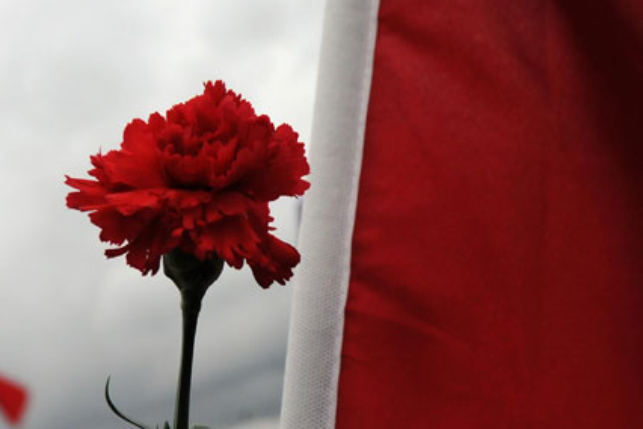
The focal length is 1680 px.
Quick sanity check: the red carnation flower more than 100cm out from the camera? True or false?
false
What's the distance to the surface at (382, 2) from the camera position? Round it.
65cm
From this vantage point, how far off is the surface at (423, 150)? Round it.
64cm
Checking: how far is the surface at (302, 376) from my camera right now? Round it.
61cm
distance from camera to the surface at (443, 133)? Round it.
64cm
Distance, the red carnation flower near (196, 185) to the surface at (382, 2)? Round it.
15cm
Distance from the surface at (443, 133) to the surface at (302, 376)? Round it.
11cm
